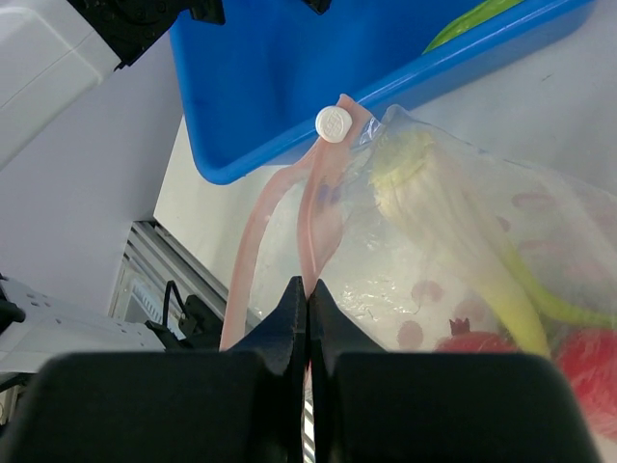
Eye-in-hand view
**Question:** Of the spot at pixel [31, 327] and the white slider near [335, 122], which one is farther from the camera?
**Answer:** the spot at pixel [31, 327]

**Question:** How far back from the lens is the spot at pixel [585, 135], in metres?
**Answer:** 0.305 m

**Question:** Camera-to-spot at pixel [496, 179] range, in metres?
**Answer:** 0.355 m

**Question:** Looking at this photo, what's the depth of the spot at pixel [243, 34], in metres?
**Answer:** 0.478 m

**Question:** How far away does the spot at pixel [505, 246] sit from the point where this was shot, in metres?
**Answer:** 0.347 m

